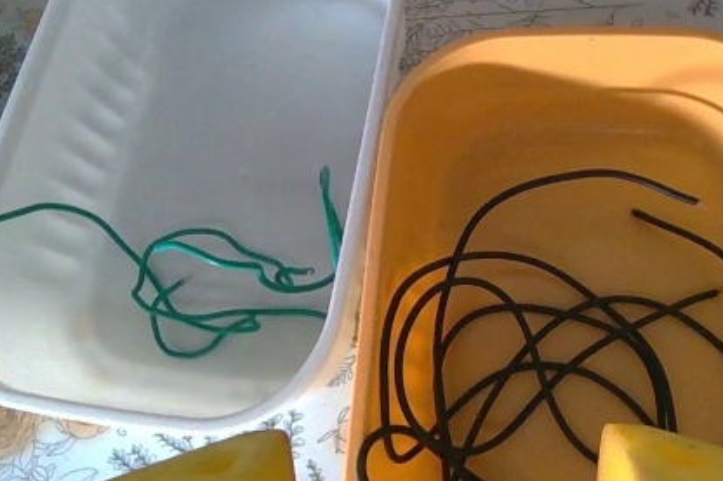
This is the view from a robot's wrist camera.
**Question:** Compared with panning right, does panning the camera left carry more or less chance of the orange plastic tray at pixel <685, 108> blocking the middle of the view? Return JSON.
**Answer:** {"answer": "less"}

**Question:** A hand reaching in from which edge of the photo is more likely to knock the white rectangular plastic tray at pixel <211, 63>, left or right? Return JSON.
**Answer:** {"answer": "left"}

